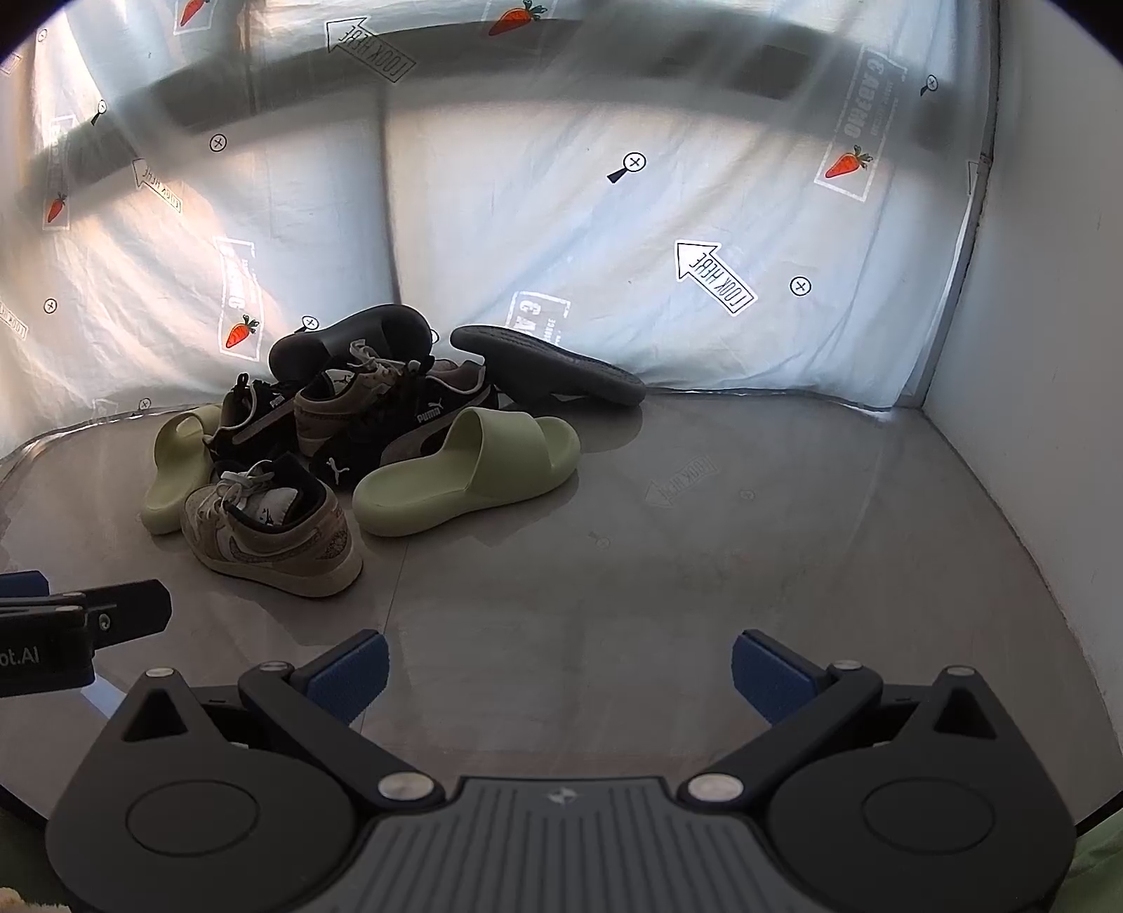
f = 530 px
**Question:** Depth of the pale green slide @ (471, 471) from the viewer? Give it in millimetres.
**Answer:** 555 mm

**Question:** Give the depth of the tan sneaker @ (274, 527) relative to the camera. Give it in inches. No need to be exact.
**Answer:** 16 in

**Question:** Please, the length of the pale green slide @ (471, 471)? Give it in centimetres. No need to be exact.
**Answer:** 25 cm

